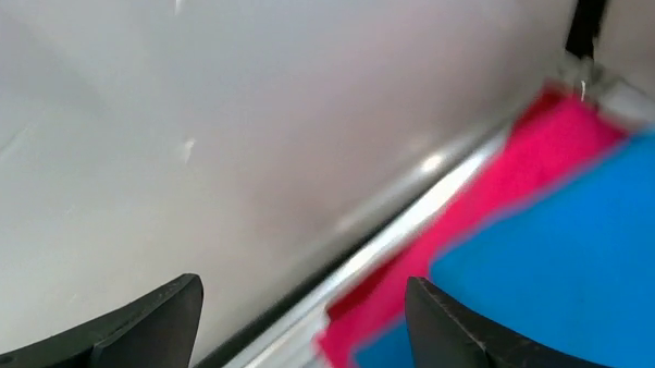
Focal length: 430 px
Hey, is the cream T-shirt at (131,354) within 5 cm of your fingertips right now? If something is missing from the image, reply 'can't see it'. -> can't see it
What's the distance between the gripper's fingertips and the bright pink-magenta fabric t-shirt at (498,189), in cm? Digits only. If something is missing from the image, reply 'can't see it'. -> 12.1
